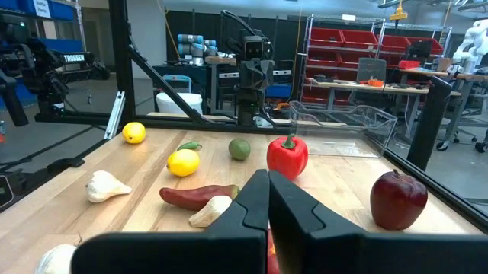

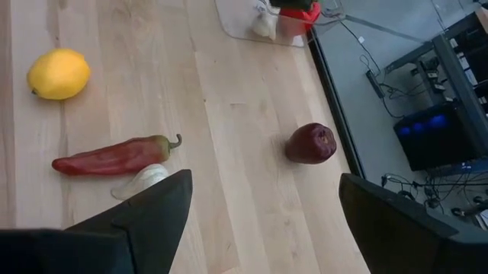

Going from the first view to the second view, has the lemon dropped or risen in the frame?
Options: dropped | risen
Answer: risen
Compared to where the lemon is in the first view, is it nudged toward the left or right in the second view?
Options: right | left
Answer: left
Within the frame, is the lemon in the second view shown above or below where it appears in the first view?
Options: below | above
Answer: above
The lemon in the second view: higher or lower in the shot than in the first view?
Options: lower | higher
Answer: higher
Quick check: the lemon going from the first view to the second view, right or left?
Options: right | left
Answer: left
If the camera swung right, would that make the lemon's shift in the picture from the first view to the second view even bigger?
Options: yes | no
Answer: yes
